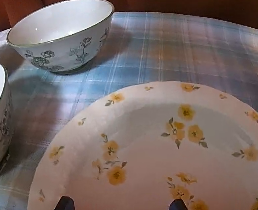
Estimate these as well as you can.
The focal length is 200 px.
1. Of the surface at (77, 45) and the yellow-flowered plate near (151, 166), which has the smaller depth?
yellow-flowered plate near (151, 166)
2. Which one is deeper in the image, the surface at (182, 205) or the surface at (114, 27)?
surface at (114, 27)
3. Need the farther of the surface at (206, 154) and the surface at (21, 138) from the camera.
surface at (21, 138)
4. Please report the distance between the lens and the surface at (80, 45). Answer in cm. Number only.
18.8
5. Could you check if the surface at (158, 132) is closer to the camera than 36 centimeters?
yes
